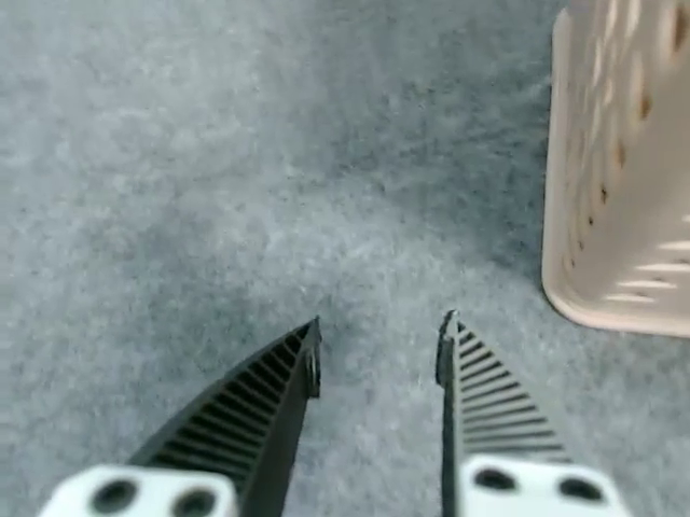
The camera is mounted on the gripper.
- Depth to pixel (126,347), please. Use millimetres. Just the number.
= 213
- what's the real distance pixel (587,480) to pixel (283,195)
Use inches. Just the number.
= 6.6
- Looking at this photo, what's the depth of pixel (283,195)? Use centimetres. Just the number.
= 21.7
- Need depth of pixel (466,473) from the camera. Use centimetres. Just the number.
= 7.5
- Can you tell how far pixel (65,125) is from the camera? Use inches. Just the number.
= 10.7
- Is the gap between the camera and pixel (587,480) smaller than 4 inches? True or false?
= True
